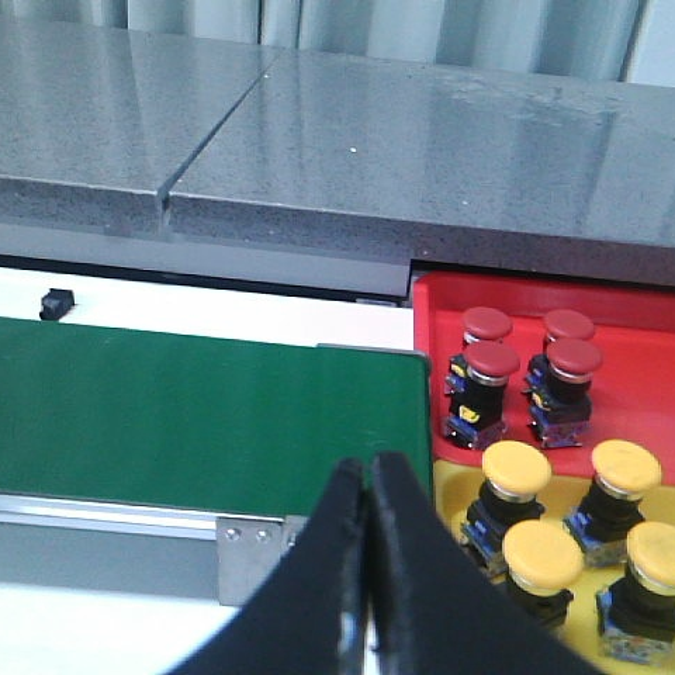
### To set a cup down right next to the yellow button at (516, 467), which side of the image should it go on, right or left?
right

### Suppose a fan blew on the red button at (495, 359) from the side that faces away from the centre of the picture. Which way would it get pushed, right or left?
left

### After a top-bottom mirror of this image, would the yellow button at (516, 467) sit in the left or right half?
right

